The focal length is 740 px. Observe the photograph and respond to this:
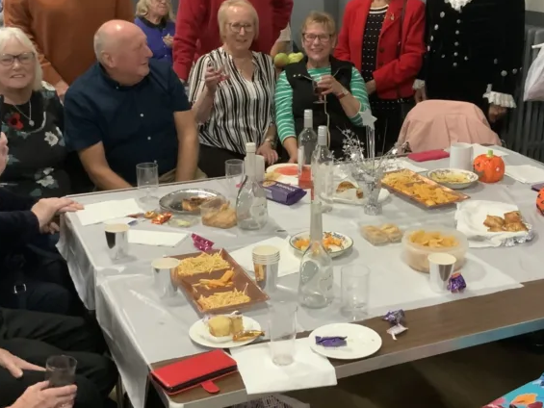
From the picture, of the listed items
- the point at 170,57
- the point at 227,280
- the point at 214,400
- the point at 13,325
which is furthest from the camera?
the point at 170,57

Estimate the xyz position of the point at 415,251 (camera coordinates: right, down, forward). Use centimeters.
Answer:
(37, 12, 188)

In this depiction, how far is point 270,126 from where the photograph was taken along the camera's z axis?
3290 mm

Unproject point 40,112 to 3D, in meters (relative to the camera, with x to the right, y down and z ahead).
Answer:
(-0.84, -0.34, 2.74)

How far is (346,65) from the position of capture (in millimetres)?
3323

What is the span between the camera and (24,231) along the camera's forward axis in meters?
2.32

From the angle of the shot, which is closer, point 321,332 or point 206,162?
point 321,332

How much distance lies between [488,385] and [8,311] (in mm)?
1659

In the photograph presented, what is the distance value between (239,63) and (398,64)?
1016 millimetres

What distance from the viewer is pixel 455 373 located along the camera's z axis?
108 inches

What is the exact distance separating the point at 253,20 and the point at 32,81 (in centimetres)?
97

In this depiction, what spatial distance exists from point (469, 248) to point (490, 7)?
1940mm

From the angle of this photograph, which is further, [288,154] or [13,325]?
[288,154]

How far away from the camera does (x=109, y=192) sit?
8.17 feet

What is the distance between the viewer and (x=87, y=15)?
3.33m

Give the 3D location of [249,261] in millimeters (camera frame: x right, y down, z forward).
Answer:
(-57, 149, 1937)

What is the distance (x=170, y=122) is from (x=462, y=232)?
54.1 inches

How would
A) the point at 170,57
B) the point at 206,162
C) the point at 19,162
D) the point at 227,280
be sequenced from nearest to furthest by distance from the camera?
1. the point at 227,280
2. the point at 19,162
3. the point at 206,162
4. the point at 170,57

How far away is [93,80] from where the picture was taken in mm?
2811

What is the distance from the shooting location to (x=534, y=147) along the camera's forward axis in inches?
151

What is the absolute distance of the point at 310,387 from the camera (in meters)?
1.44

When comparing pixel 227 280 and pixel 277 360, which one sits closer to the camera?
pixel 277 360

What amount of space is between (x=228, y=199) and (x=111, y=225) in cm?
44
